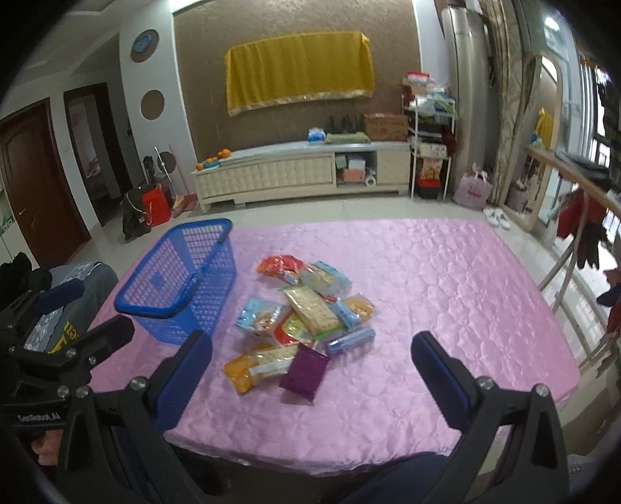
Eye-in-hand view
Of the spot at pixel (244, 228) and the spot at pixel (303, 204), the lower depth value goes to the spot at pixel (244, 228).
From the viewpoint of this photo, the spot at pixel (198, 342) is 0.09 meters away.
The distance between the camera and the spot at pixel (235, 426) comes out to 0.26 meters.
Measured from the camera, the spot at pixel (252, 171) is 1.62 meters away.
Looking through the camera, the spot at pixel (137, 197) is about 1.58 meters away.
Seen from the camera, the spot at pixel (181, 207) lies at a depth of 1.93 meters.
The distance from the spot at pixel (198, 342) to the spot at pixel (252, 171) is 1.72 meters.
